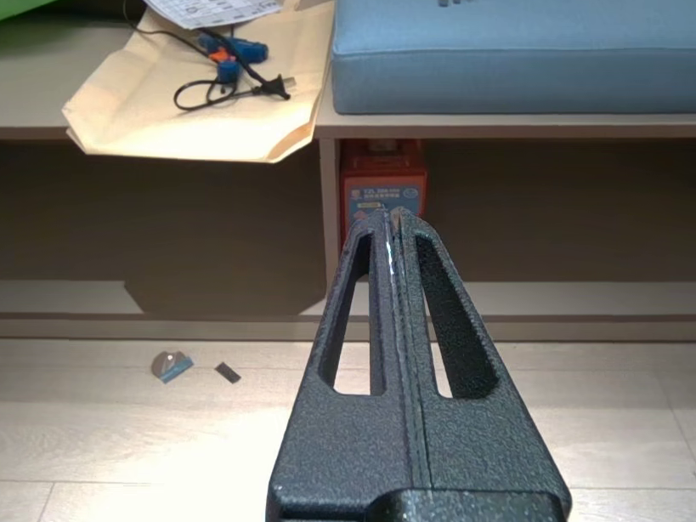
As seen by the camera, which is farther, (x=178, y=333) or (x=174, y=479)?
(x=178, y=333)

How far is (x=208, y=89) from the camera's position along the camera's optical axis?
0.712 meters

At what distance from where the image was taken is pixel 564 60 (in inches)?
24.81

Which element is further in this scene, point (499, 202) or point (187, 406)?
point (499, 202)

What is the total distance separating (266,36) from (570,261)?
0.638m

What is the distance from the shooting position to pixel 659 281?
0.947 metres

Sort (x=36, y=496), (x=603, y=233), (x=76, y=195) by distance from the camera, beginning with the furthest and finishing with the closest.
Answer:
(x=76, y=195), (x=603, y=233), (x=36, y=496)

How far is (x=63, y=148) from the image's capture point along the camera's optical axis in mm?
1219

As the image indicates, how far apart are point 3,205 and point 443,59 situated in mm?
936

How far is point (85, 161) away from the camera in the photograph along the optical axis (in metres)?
1.189

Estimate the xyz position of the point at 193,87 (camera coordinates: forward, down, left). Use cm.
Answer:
(71.5, -22.7, 20.1)

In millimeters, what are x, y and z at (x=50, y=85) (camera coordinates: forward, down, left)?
(740, -239, 404)

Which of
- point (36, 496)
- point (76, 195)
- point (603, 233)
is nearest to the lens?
point (36, 496)

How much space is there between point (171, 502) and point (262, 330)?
0.294m

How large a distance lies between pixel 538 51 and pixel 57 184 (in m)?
0.973

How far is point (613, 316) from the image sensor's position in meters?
0.903

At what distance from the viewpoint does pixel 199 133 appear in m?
0.637

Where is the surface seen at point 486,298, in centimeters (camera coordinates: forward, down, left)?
(92.3, 6.2, -23.1)

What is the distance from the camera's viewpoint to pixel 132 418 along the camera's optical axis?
0.860 meters

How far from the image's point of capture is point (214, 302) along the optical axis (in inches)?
36.72

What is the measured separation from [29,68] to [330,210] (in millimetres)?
478

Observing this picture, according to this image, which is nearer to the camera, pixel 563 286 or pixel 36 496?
pixel 36 496

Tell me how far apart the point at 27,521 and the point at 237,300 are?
1.390 feet
